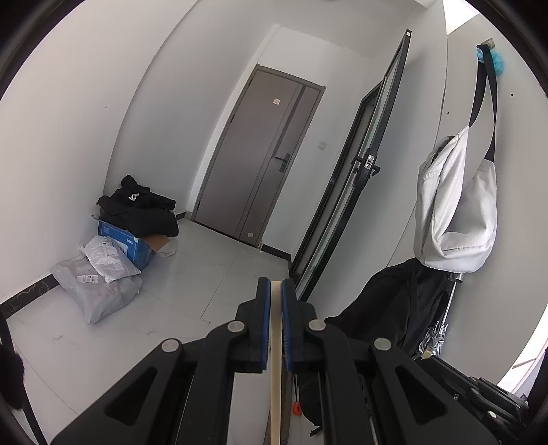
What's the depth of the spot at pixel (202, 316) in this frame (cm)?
99.9 centimeters
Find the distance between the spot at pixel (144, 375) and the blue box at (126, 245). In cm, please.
111.9 centimeters
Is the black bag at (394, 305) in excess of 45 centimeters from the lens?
nope
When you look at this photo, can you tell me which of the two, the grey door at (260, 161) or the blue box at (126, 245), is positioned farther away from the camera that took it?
the grey door
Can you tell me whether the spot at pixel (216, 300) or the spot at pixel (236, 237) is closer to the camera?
the spot at pixel (216, 300)
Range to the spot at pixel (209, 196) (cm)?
227.1 centimeters
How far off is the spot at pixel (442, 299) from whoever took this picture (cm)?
29.8 centimeters
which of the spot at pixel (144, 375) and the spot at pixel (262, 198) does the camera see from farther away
the spot at pixel (262, 198)
